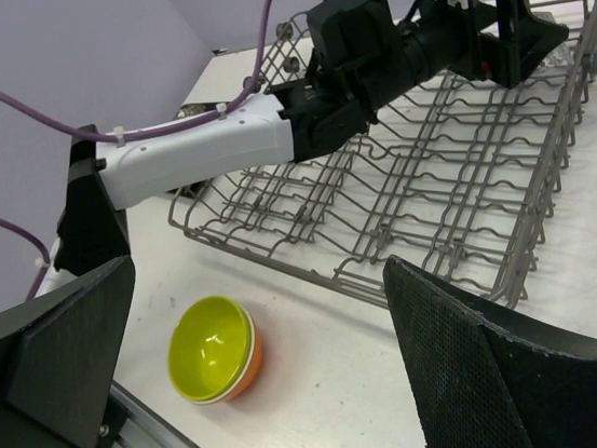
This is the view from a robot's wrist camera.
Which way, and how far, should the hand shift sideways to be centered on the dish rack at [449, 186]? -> right by 21.8cm
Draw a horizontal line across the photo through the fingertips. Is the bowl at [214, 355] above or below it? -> below
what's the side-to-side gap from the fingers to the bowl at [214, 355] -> left by 5.4cm
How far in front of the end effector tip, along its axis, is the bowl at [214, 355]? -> about 9.8cm
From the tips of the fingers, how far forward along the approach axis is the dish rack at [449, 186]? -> about 23.6cm
